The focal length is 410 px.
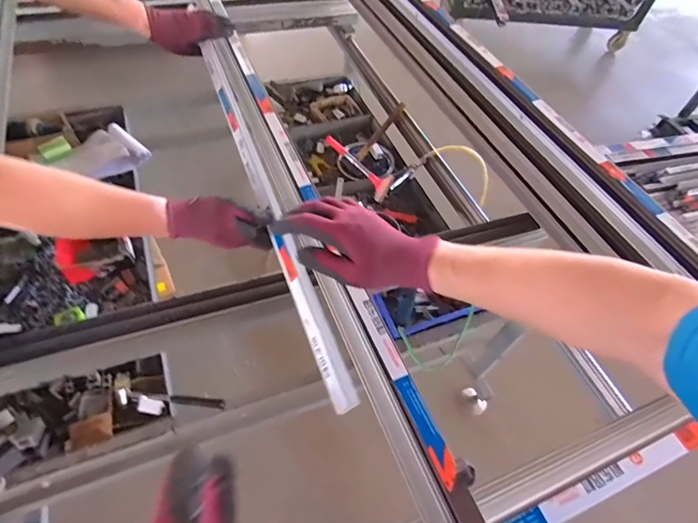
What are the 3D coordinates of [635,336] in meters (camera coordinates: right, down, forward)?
(0.253, 0.067, 0.373)

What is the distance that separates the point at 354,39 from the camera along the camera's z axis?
1718 mm

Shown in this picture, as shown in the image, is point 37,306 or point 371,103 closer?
point 37,306

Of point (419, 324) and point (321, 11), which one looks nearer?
point (419, 324)

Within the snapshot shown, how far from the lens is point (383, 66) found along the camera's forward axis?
5.031ft

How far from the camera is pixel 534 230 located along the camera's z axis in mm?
1038

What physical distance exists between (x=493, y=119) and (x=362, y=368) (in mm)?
798

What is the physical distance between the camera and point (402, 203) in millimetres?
1513

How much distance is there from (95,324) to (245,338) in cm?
84.0

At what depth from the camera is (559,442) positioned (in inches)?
55.77

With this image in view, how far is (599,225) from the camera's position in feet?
2.966

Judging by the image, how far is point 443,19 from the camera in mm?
1198

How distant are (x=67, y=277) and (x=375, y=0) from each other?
135.6 centimetres

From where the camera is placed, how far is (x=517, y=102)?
1.034 metres

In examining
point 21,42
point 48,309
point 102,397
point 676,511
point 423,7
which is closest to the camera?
point 676,511

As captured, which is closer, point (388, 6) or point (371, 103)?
point (388, 6)

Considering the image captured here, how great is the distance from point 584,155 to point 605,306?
654 millimetres

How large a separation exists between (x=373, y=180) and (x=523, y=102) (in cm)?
53.0

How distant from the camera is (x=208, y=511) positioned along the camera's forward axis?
338 millimetres

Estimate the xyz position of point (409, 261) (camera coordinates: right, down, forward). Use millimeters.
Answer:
(68, -1, 469)

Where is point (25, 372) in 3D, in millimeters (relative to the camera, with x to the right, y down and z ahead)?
(-596, 205, 746)

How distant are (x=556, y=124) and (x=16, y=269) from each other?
1467 mm

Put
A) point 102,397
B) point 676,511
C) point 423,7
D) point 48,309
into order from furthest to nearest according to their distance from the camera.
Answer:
point 423,7
point 48,309
point 102,397
point 676,511
